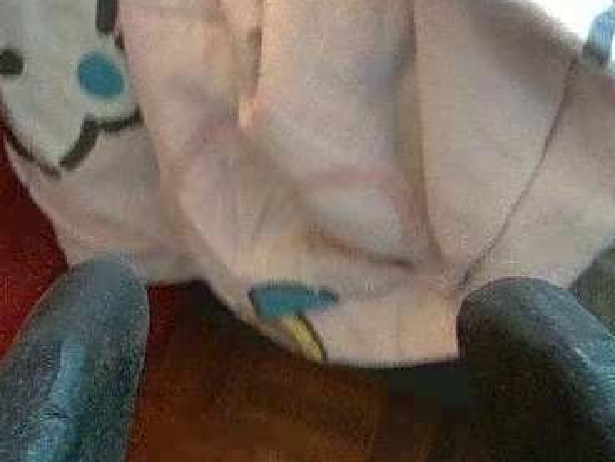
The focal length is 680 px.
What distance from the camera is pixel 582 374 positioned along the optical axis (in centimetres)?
7.3

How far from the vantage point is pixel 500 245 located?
0.303 meters

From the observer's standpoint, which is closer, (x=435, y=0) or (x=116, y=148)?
(x=435, y=0)

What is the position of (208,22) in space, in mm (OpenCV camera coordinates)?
(-46, -95, 311)

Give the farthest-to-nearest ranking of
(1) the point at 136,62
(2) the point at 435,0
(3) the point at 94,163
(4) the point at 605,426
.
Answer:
(3) the point at 94,163, (1) the point at 136,62, (2) the point at 435,0, (4) the point at 605,426

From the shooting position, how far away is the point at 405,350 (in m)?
0.383

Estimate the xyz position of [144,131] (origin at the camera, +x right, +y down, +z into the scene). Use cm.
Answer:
(-9.0, -5.4, 36.8)

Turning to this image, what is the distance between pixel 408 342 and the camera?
1.241 feet

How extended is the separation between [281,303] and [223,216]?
0.219 feet

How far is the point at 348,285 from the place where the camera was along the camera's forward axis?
1.219 feet

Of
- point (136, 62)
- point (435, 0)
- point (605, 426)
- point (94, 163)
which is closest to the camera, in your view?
point (605, 426)

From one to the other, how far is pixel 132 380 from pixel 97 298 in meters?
0.012

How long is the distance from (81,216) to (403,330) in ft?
0.697

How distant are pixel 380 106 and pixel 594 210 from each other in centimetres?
9.5

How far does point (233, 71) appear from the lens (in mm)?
308

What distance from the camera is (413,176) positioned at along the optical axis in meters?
0.305

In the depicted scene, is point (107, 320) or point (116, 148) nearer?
point (107, 320)

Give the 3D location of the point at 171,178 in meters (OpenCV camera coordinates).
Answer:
(-0.073, -0.028, 0.356)

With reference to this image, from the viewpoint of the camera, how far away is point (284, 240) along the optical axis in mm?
354

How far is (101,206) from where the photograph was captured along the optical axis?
1.352 ft

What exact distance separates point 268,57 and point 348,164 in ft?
0.193

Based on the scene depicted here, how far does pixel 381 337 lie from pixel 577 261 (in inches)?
4.93

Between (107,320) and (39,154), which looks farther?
(39,154)
